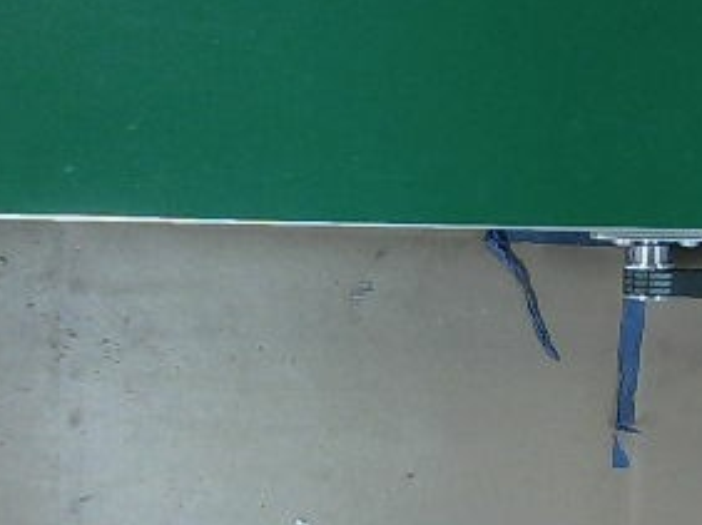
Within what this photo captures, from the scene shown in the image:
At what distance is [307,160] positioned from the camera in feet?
1.428

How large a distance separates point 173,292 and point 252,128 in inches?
4.43

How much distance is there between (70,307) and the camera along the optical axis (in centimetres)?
53.1

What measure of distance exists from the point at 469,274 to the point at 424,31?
4.60 inches

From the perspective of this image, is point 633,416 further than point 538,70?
Yes

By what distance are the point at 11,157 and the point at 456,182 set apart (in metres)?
0.167

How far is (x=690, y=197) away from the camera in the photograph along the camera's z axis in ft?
1.343

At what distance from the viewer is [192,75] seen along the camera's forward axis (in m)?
0.443

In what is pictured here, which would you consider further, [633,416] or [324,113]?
[633,416]

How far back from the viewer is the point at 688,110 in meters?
0.410

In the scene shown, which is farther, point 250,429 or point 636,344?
point 250,429

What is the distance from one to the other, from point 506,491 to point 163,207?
0.625 ft

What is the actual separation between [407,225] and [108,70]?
0.125 m

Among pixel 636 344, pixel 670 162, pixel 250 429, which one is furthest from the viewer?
pixel 250 429

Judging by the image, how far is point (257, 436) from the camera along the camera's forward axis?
1.703 ft

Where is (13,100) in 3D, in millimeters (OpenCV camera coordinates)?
(-124, -60, 455)

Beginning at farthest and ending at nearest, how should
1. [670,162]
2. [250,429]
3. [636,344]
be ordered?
[250,429] → [636,344] → [670,162]

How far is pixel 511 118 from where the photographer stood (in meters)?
0.422

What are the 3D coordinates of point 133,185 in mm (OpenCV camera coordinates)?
(-80, -28, 447)

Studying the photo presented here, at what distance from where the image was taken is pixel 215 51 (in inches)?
17.37

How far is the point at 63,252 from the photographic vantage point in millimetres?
530

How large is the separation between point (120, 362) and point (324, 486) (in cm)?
10.6

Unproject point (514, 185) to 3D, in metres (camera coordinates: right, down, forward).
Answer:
(0.059, -0.028, 0.421)
